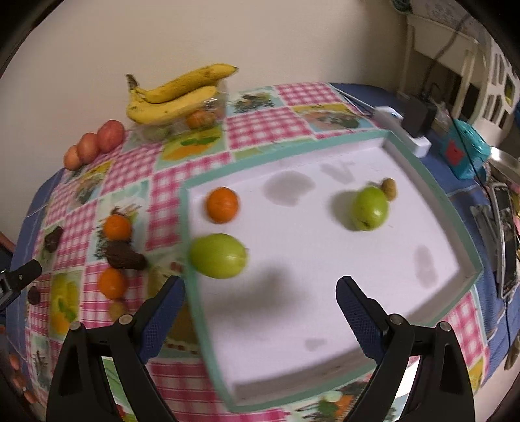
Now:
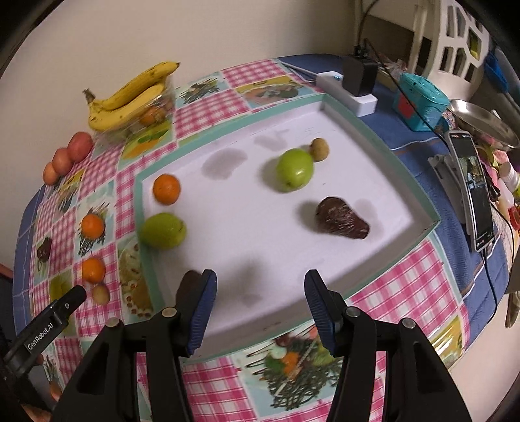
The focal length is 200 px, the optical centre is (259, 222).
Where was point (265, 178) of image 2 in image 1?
[336, 212]
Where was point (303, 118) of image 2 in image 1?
[366, 152]
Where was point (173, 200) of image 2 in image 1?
[229, 219]
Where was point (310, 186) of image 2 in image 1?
[379, 227]
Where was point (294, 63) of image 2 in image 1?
[348, 91]
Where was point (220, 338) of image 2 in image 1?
[275, 383]
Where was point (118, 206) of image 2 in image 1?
[152, 212]
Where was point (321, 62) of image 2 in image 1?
[376, 95]
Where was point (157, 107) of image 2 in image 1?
[208, 110]
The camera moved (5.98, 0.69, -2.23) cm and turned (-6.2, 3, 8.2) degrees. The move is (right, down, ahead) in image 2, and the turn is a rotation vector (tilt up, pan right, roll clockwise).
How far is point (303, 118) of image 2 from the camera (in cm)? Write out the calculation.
In image 1: (366, 152)
Lens distortion: too large to triangulate
Depth by eye ≈ 26.0 cm
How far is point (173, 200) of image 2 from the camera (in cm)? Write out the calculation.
In image 1: (229, 219)
Lens distortion: too large to triangulate
Depth by eye ≈ 22.0 cm
